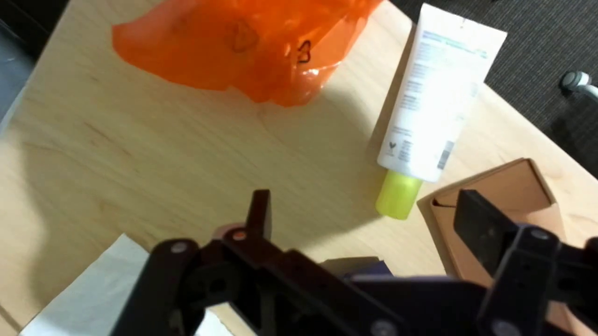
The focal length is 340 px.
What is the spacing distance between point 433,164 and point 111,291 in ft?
0.833

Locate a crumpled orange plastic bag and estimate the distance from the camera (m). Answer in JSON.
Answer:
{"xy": [242, 46], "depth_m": 0.202}

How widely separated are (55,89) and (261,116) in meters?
0.139

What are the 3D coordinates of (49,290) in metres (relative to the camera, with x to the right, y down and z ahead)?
(-0.198, 0.096, 0.271)

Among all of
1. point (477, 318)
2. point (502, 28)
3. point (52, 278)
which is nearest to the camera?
point (477, 318)

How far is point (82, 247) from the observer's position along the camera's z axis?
0.850ft

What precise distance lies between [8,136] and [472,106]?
308 millimetres

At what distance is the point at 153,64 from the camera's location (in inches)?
7.07

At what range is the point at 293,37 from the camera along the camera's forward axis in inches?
7.95

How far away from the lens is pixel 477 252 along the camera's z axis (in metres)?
0.142

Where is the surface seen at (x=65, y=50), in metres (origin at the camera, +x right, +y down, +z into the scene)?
(-0.152, -0.077, 0.223)

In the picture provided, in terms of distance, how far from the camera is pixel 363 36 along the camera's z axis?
0.694ft

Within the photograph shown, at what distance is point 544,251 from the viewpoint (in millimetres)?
106

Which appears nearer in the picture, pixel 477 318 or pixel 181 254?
pixel 477 318

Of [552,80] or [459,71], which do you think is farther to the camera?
[552,80]

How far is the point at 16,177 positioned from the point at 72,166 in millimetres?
44

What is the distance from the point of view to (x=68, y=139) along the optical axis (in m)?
0.237

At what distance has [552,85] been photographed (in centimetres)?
91.3

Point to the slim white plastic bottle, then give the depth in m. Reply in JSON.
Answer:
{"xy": [431, 107], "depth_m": 0.199}
